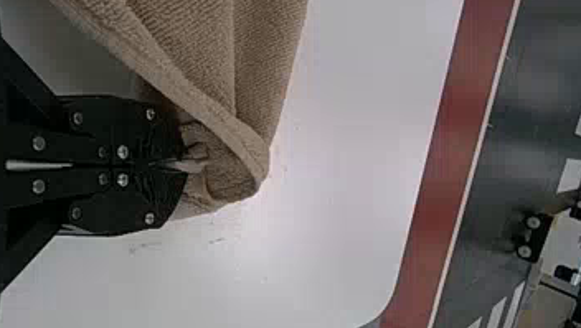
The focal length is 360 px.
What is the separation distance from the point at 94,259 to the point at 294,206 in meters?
0.15

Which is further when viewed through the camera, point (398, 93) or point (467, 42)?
point (467, 42)

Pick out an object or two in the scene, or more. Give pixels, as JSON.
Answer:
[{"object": "towel", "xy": [235, 154]}]

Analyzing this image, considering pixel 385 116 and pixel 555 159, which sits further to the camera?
pixel 555 159

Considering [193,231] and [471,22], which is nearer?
[193,231]

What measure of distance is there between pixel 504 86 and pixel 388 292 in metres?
2.89

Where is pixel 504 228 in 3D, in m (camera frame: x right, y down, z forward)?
(2.346, 0.707, 3.807)

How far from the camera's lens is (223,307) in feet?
0.88

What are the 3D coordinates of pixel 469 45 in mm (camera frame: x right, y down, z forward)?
(1107, -734, 2153)

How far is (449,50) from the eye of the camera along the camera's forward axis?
0.40m

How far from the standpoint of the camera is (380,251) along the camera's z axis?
400 millimetres

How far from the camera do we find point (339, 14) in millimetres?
278

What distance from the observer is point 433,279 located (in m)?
2.73

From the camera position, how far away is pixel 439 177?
233.3 centimetres

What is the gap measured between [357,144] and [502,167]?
137.40 inches

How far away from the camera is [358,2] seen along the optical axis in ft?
0.95

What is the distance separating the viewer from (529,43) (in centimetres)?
288.2

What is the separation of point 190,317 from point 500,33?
2.87m
